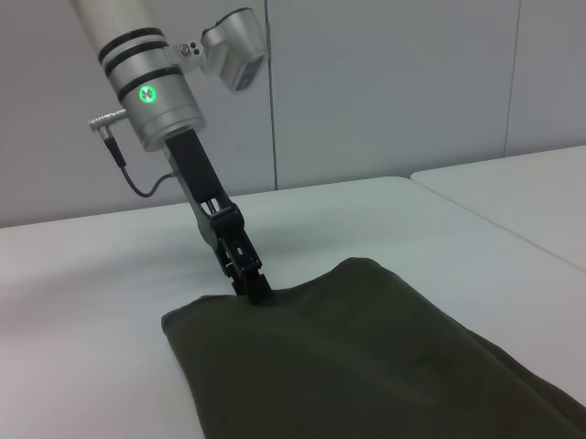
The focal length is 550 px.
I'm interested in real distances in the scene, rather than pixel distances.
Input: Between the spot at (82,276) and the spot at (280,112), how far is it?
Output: 351 mm
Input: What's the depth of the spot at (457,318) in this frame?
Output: 463 mm
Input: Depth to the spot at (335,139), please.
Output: 813 mm
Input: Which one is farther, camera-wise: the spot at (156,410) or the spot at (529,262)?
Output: The spot at (529,262)
